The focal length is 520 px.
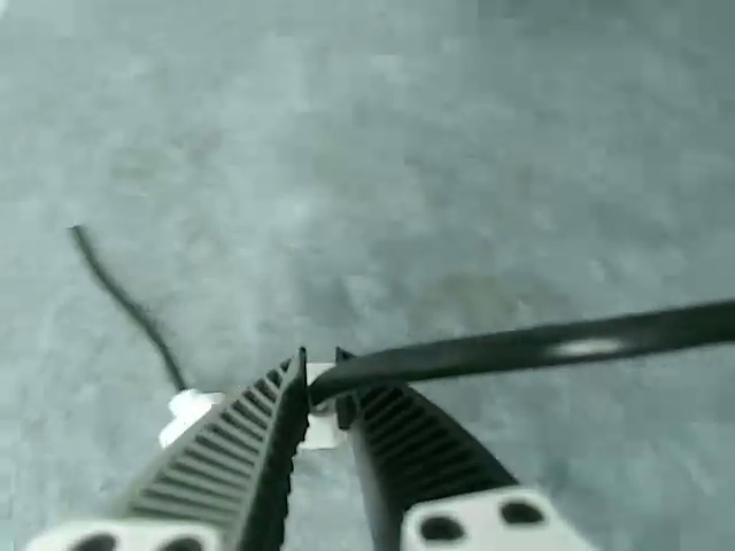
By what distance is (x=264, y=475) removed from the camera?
87 mm

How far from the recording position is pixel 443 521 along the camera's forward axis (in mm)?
72

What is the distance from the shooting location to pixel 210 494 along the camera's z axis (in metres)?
0.081

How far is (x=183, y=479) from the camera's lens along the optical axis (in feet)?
0.276

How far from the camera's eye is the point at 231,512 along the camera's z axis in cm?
7.8

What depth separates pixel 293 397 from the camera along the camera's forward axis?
4.44 inches

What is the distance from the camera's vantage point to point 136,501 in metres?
0.080

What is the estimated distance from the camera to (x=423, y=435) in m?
0.095
